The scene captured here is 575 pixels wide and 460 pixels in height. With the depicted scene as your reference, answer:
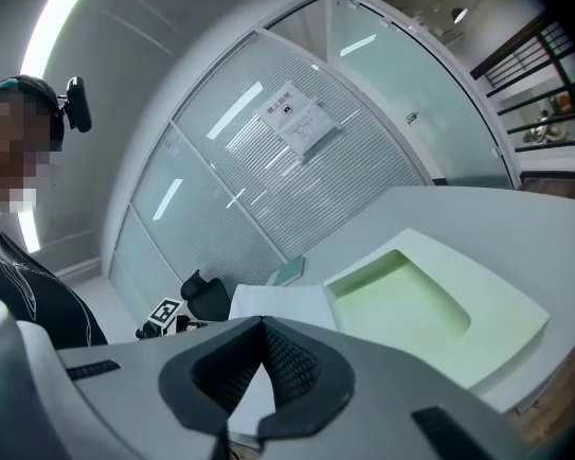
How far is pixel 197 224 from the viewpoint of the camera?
125.7 centimetres

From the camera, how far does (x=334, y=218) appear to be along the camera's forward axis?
1059 mm

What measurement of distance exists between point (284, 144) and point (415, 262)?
40.41 inches

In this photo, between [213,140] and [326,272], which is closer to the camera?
[326,272]

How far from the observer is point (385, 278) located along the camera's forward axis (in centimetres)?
33.6

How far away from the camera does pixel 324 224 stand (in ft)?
3.534

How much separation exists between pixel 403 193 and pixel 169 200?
1.744 meters

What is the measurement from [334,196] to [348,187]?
0.370 ft

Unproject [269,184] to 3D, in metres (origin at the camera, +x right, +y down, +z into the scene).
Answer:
(-0.121, -0.312, 1.088)

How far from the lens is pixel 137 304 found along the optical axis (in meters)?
1.801

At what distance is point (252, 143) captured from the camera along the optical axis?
104.7cm

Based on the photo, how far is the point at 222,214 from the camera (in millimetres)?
1194

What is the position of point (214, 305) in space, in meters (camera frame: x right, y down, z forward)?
(-0.579, 0.611, 1.126)

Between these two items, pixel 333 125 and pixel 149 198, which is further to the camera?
pixel 149 198

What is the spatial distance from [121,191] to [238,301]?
2.328m

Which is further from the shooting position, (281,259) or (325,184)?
(281,259)

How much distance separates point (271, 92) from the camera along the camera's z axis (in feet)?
3.102

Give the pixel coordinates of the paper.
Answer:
(283,302)
